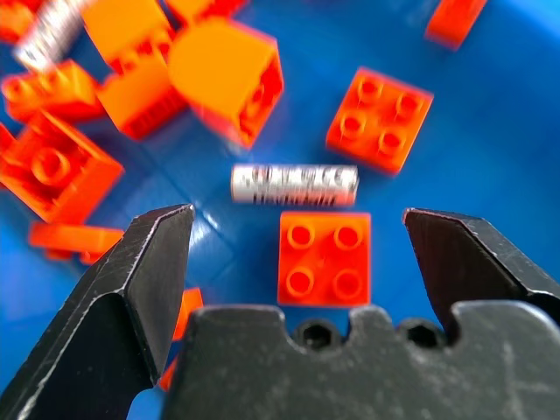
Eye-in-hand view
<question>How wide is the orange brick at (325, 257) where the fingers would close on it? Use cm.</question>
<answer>3.1 centimeters.</answer>
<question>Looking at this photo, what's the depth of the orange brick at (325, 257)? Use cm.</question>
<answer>11.7 centimeters.</answer>
